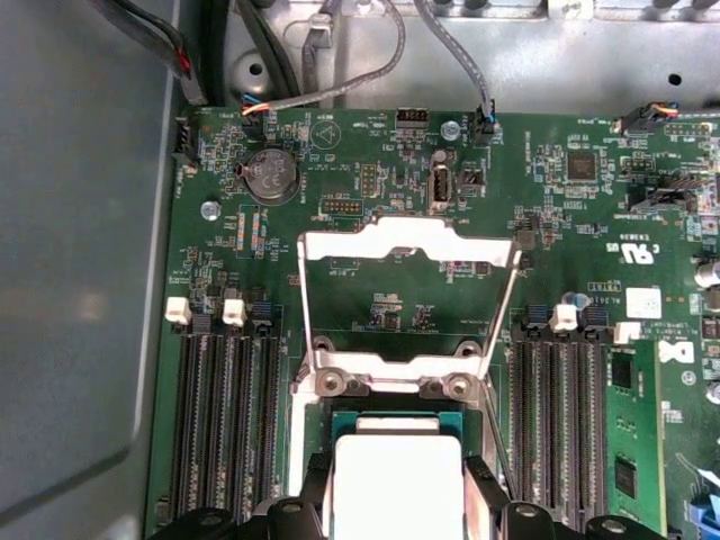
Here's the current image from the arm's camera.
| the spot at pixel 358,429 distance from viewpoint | 15 cm |
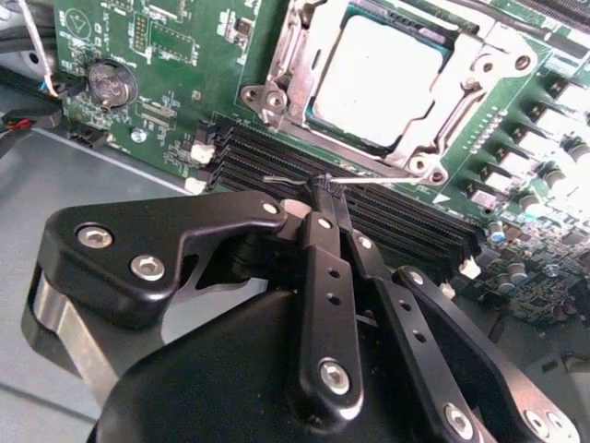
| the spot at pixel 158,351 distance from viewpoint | 6 cm |
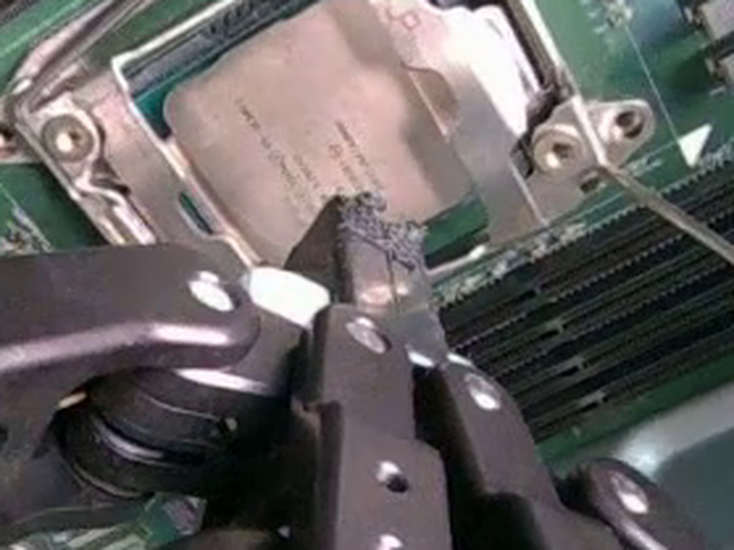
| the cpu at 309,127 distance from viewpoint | 17 cm |
